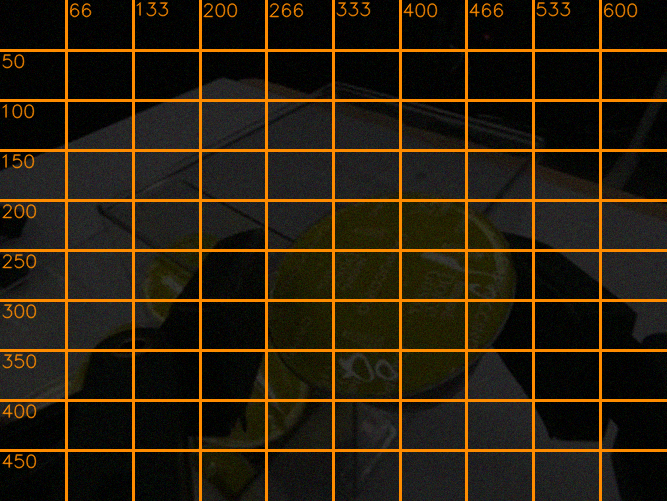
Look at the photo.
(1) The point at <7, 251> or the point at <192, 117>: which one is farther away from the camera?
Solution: The point at <192, 117>.
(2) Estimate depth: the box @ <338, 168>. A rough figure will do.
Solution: 37 cm.
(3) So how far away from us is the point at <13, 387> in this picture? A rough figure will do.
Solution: 28 cm.
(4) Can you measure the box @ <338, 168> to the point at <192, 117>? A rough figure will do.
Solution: 26 cm.
